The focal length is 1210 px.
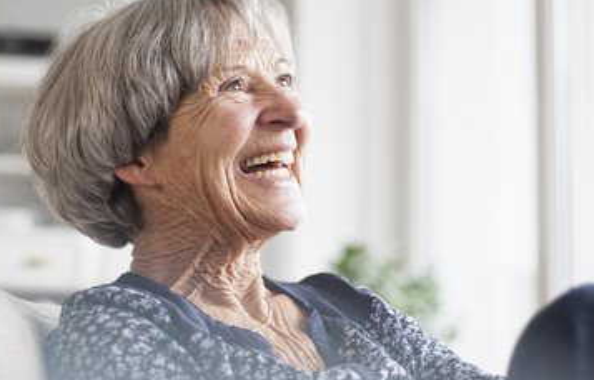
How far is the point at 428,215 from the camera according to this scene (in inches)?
180

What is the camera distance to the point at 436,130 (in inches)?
179

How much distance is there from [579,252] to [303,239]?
4.96 ft

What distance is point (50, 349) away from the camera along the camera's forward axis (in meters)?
1.04

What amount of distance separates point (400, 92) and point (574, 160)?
1495 millimetres

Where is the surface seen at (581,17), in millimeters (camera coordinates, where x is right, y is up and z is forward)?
(788, 477, 3388)

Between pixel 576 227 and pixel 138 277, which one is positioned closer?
pixel 138 277

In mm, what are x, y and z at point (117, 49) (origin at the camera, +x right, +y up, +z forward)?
(-201, 158, 1349)

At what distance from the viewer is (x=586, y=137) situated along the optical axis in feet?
11.0

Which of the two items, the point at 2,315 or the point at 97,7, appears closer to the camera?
the point at 2,315

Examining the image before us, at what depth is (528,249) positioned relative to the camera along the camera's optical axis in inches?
160

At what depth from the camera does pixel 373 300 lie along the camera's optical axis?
4.62 feet

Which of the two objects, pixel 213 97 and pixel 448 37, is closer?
pixel 213 97

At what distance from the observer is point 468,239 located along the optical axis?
4351 millimetres

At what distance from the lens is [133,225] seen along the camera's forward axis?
4.72 ft

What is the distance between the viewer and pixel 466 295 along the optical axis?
4.34 meters

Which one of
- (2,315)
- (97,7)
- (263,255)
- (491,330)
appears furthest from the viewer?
(263,255)

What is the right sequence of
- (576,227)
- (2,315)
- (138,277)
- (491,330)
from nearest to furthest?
(2,315)
(138,277)
(576,227)
(491,330)

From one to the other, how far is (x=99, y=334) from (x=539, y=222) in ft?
8.47

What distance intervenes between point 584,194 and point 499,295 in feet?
3.04

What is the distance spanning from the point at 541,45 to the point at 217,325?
8.10 ft

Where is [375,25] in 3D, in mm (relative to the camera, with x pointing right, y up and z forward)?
(309, 648, 4801)

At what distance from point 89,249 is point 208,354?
140 inches
